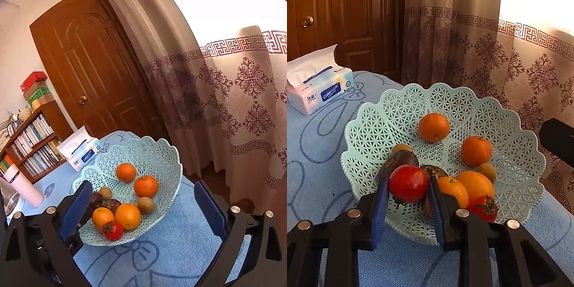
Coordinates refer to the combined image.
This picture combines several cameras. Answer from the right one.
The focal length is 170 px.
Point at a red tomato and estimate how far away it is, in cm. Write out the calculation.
Location: (408, 182)
Edge pixels: (391, 175), (426, 192)
Span in the image = sqrt((426 - 391)^2 + (192 - 175)^2) = 39 px
Real span ≈ 2.7 cm
Depth = focal length * real span / span in the image = 170 * 2.7 / 39 = 11.8 cm
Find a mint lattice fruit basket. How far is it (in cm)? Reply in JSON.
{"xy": [514, 154], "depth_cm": 18.1}
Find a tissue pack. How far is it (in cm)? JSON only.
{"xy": [319, 91], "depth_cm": 27.2}
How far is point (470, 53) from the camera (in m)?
0.666
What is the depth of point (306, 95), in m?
0.252
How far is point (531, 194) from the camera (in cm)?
12.0
